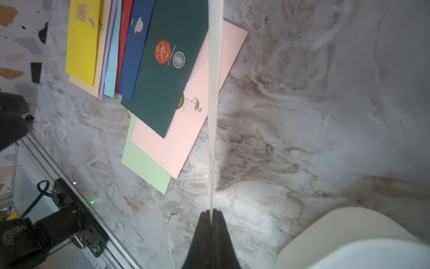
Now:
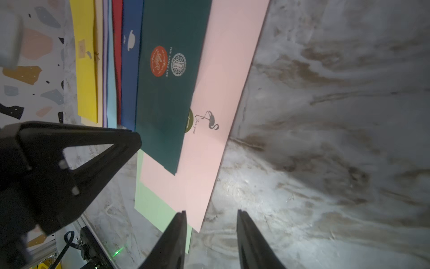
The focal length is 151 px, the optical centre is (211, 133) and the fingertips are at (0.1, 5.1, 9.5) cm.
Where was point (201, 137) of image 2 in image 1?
[188, 114]
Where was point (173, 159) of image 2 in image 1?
[164, 126]
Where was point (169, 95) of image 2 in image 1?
[168, 80]
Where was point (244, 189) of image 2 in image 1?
[210, 152]
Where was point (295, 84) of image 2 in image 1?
[249, 94]
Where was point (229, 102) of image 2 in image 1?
[210, 95]
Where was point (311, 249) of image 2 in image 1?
[242, 186]
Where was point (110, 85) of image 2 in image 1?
[111, 56]
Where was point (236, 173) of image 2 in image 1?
[207, 141]
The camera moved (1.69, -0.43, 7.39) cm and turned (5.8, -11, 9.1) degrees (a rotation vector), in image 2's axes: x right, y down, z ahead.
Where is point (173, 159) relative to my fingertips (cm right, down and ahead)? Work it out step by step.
Match in image 1: (164, 126)
Lens distortion: small
With the camera's turn undone = (164, 126) rotated by (-5.8, 11, -9.1) degrees = (195, 146)
Parallax in x = 195 - 173 = 22 px
Pixels from centre = 195 - 211 = -16 px
Depth = (focal length · move right - pixels from centre · move ahead) / parallax = (151 · 1.69 - (-16) · 7.39) / 22 = (255.19 - (-118.24)) / 22 = 373.43 / 22 = 17.0 cm
Right of the camera ≈ -4.3 cm
Down from the camera ≈ 2.6 cm
Offset = (right, down, depth) - fingertips = (-4.3, 2.6, 17.0) - (0.1, 5.1, 9.5) = (-4.4, -2.5, 7.5) cm
Between the fingers? no
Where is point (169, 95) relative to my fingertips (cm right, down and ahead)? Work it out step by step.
Match in image 1: (168, 80)
Lens distortion: small
With the camera's turn undone = (168, 80) rotated by (-5.8, 11, -9.1) degrees = (193, 103)
Parallax in x = 193 - 169 = 24 px
Pixels from centre = 193 - 211 = -18 px
Depth = (focal length · move right - pixels from centre · move ahead) / parallax = (151 · 1.69 - (-18) · 7.39) / 24 = (255.19 - (-133.02)) / 24 = 388.21 / 24 = 16.2 cm
Right of the camera ≈ -4.5 cm
Down from the camera ≈ -3.8 cm
Offset = (right, down, depth) - fingertips = (-4.5, -3.8, 16.2) - (0.1, 5.1, 9.5) = (-4.6, -8.9, 6.7) cm
Between the fingers? no
